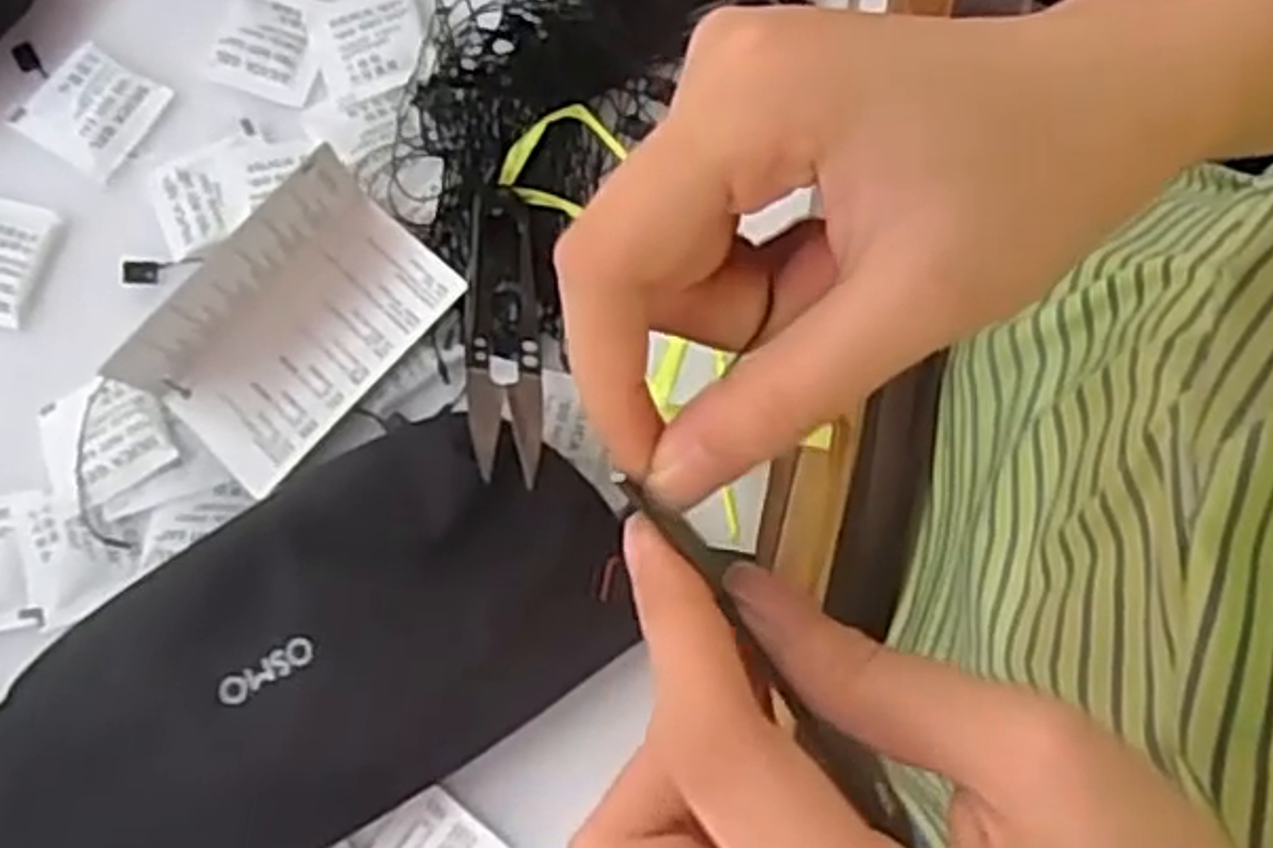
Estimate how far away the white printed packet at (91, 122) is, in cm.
41.4
